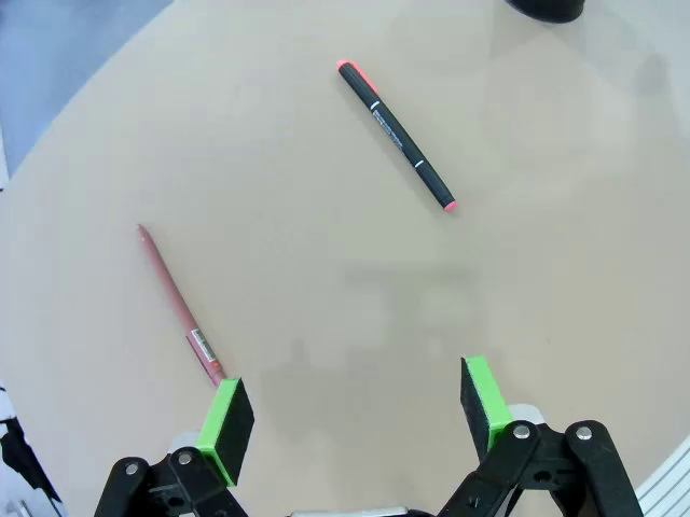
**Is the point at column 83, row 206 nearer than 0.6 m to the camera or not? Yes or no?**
Yes.

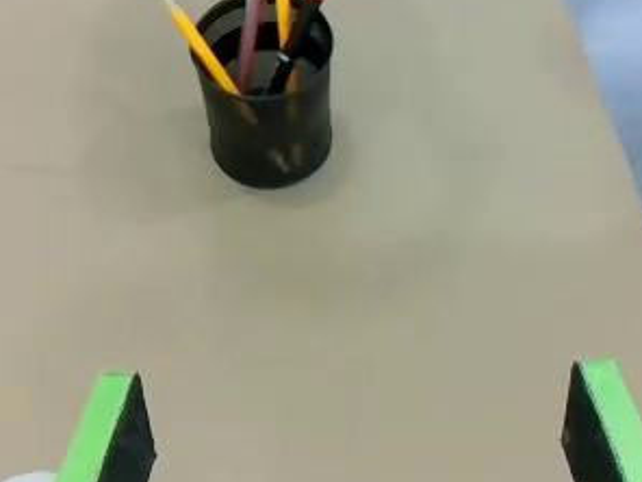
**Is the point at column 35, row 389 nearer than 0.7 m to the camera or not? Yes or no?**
Yes.

